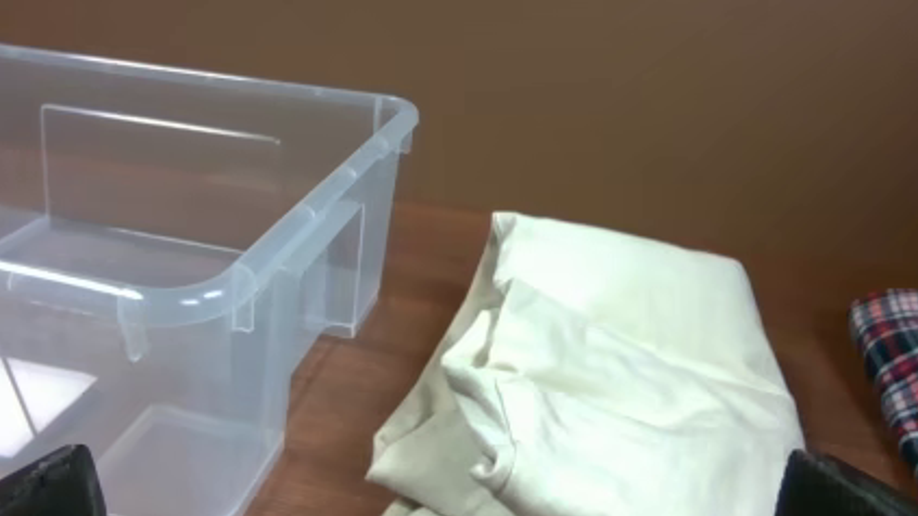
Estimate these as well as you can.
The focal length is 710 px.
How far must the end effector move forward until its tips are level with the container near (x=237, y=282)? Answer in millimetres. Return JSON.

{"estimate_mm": 146}

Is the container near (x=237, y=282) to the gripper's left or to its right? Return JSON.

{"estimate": "left"}

